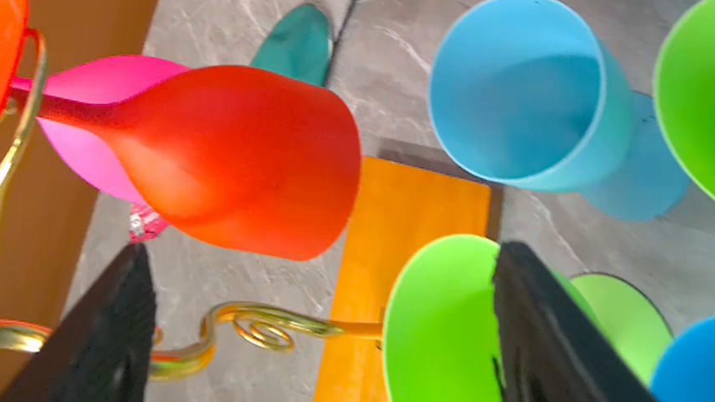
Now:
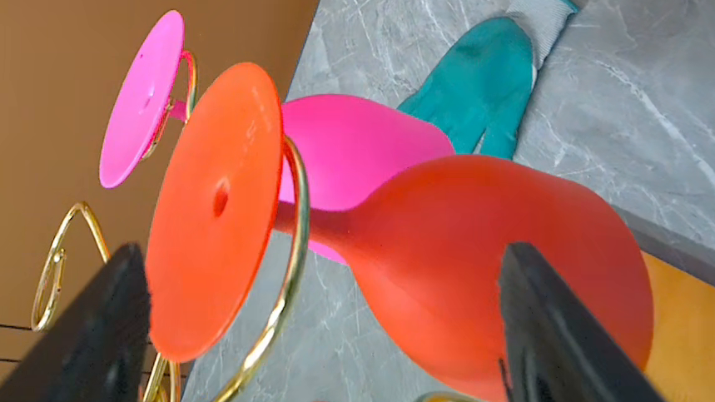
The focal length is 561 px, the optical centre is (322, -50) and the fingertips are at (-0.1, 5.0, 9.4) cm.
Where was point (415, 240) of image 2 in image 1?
[165, 117]
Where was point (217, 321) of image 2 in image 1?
out of view
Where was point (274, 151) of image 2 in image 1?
[20, 31]
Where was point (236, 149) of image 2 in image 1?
out of view
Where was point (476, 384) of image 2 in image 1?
[217, 225]
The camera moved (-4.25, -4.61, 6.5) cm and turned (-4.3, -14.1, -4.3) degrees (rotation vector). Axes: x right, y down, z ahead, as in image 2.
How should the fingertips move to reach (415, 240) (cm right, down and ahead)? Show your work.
Same point in image 1: (165, 117)
Lens distortion: small
Corrected for the turn = (165, 117) rotated by (4.3, 14.1, 4.3) degrees = (299, 60)
Disparity in y = 60 - 240 = -180 px
Pixels from centre = 60 - (-50) = 110 px
Depth = (focal length * move down - pixels from centre * move ahead) / disparity = (561 * (-4.61) - 110 * 6.5) / (-180) = (-2586.21 - 715) / (-180) = -3301.21 / (-180) = 18.3 cm
Right of the camera ~ 3.0 cm
Down from the camera ~ 8.9 cm
Offset = (right, down, depth) - fingertips = (3.0, 8.9, 18.3) - (-0.1, 5.0, 9.4) = (3.1, 3.9, 8.9) cm
Between the fingers? no
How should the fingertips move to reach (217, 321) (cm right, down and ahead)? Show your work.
Same point in image 1: out of view, so can't triangulate
Estimated depth ~ 13.7 cm
Right of the camera ~ -2.6 cm
Down from the camera ~ 8.5 cm
Offset = (right, down, depth) - fingertips = (-2.6, 8.5, 13.7) - (-0.1, 5.0, 9.4) = (-2.5, 3.5, 4.3) cm
Between the fingers? no
